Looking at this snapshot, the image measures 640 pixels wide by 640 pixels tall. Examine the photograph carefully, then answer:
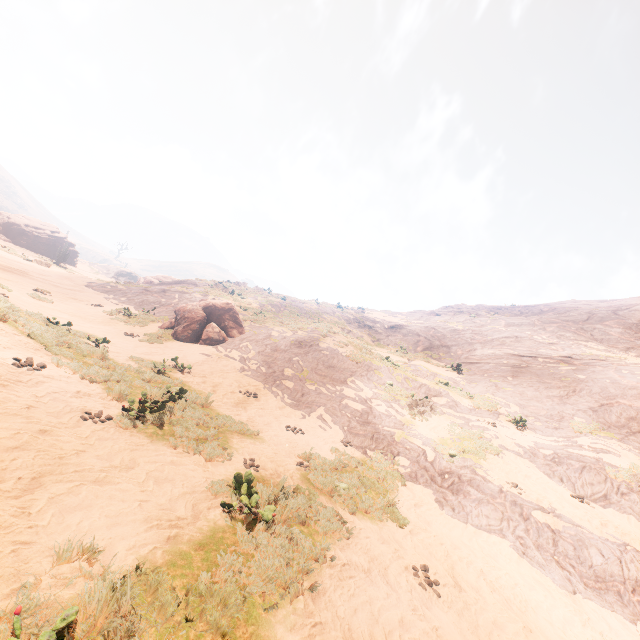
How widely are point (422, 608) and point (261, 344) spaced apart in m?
13.8

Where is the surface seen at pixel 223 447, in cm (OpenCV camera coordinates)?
(-212, 280, 702)

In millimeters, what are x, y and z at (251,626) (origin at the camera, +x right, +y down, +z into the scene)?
(-682, 3051, 3186)

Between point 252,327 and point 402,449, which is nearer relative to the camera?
point 402,449

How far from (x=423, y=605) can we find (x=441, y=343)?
23.3m

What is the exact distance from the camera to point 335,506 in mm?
6633

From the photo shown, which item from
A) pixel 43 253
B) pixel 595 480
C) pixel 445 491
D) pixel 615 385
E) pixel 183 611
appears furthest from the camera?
pixel 43 253

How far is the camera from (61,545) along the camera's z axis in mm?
3189

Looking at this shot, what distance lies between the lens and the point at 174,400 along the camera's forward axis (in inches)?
337

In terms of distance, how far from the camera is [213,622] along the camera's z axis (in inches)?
118

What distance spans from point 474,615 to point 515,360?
1877cm

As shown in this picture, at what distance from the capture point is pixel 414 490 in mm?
8812

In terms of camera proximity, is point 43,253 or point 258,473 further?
point 43,253

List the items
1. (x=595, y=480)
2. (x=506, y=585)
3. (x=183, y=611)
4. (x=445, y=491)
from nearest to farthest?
1. (x=183, y=611)
2. (x=506, y=585)
3. (x=445, y=491)
4. (x=595, y=480)

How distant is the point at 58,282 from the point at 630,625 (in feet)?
106

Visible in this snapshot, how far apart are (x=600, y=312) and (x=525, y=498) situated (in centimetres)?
2967

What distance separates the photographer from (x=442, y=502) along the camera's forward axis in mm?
8453

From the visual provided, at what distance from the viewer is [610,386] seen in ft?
50.0

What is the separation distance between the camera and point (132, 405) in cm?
677

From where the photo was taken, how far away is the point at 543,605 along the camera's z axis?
5.88m

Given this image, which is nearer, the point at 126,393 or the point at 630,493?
the point at 126,393

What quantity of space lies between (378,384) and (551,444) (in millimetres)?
6797

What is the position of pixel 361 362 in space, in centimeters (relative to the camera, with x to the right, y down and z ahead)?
(212, 217, 1638)
